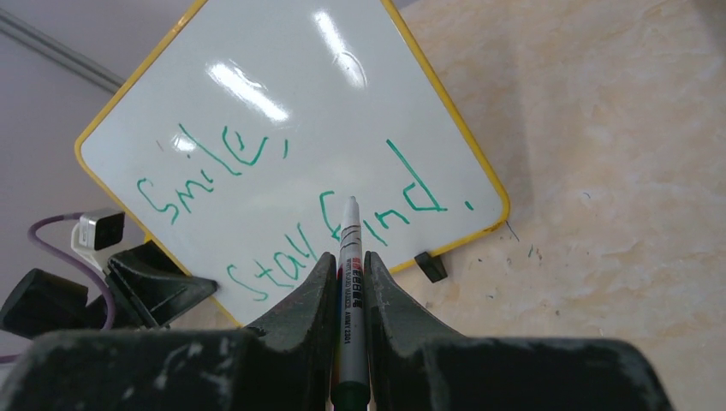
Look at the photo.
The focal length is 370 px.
Judging by eye, the spot at (682, 146) is 27.8 cm from the camera.
In this image, the depth of the spot at (519, 213) is roughly 33.3 cm.
Judging by eye, the spot at (175, 180) is 36.6 cm from the camera.
The distance between the camera and the spot at (692, 95) comes out to 28.8 cm.
The segment joining the spot at (698, 63) and the spot at (682, 146) has a length of 7.4 cm.
The spot at (663, 223) lies at roughly 26.7 cm from the camera.
